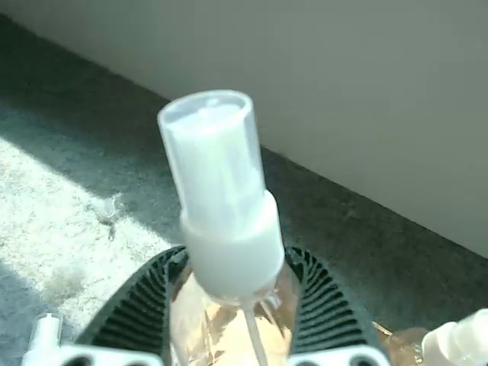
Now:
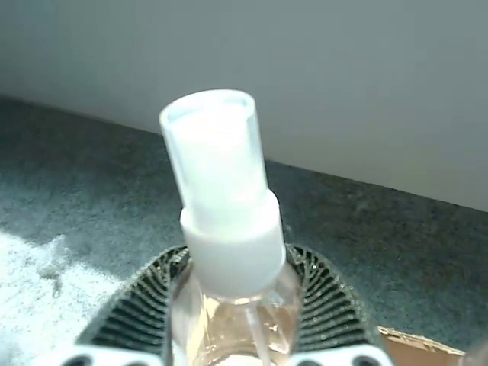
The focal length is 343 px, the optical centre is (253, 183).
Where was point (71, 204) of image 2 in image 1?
[122, 165]
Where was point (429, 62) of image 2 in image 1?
[427, 120]
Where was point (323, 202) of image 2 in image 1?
[322, 204]
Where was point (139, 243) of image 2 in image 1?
[175, 210]
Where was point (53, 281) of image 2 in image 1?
[109, 227]
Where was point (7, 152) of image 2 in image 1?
[66, 106]
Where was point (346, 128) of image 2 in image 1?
[353, 150]
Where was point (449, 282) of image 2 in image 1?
[401, 284]
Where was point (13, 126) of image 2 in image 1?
[70, 81]
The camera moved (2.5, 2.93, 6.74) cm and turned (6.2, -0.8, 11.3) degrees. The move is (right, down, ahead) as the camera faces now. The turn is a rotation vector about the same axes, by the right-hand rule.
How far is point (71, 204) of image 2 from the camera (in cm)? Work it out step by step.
Same point in image 1: (122, 165)
Lens distortion: small
Without the rotation = (122, 165) rotated by (-6.2, 0.8, -11.3) degrees = (130, 227)
Shift in x = 130 - 71 = 59 px
Pixels from centre = 130 - 253 = -123 px
Depth = (focal length * move right - pixels from centre * move ahead) / shift = (343 * 2.5 - (-123) * 6.74) / 59 = (857.5 - (-829.02)) / 59 = 1686.52 / 59 = 28.6 cm
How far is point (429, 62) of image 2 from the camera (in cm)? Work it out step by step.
Same point in image 1: (427, 120)
Lens distortion: small
Without the rotation = (427, 120) rotated by (-6.2, 0.8, -11.3) degrees = (418, 124)
Shift in y = 124 - 62 = 62 px
Pixels from centre = 124 - 183 = -59 px
Depth = (focal length * move down - pixels from centre * move ahead) / shift = (343 * 2.93 - (-59) * 6.74) / 62 = (1004.99 - (-397.66)) / 62 = 1402.65 / 62 = 22.6 cm
